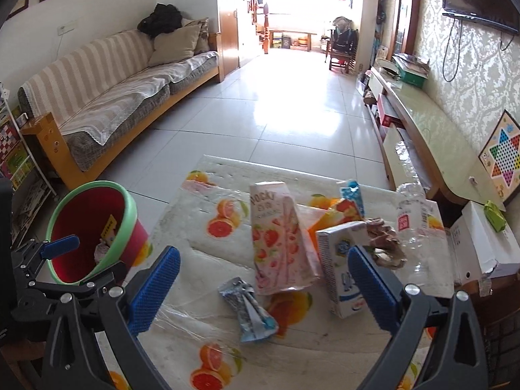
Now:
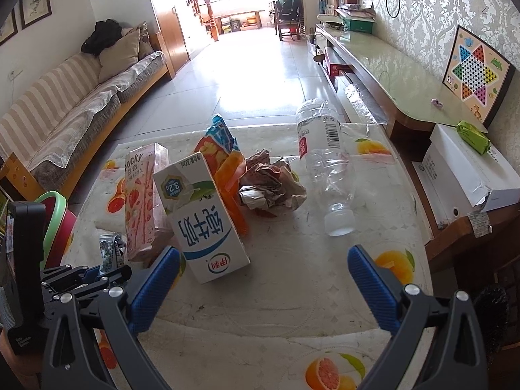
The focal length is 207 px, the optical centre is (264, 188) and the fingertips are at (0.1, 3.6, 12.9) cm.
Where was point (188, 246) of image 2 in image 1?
[343, 291]
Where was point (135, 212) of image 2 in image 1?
[275, 253]
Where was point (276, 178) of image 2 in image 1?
[395, 246]
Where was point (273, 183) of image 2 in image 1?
[391, 248]
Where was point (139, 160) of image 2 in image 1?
[273, 199]
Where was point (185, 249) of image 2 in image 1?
[341, 294]
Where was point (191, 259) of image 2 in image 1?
[343, 300]
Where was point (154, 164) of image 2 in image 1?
[294, 209]
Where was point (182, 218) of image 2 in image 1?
[345, 271]
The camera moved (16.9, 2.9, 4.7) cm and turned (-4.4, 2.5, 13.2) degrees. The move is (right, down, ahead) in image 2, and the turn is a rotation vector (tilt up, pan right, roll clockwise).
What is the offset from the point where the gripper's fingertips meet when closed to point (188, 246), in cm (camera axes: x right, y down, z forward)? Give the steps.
Match in image 1: (343, 291)
Lens distortion: too large to triangulate
Estimated depth ≈ 16.5 cm
Right of the camera ≈ -6.6 cm
Down from the camera ≈ 5.0 cm
Offset = (right, down, depth) - fingertips = (-6.6, 5.0, 16.5) - (0.1, 3.6, 12.9) = (-6.7, 1.4, 3.6) cm
Would the fingertips close on that exact spot? no
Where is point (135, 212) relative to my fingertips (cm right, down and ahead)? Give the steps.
Match in image 1: (275, 253)
Lens distortion: too large to triangulate
Estimated depth ≈ 20.6 cm
Right of the camera ≈ -15.1 cm
Down from the camera ≈ 2.8 cm
Offset = (right, down, depth) - fingertips = (-15.1, 2.8, 20.6) - (0.1, 3.6, 12.9) = (-15.2, -0.8, 7.7) cm
Would the fingertips close on that exact spot? no
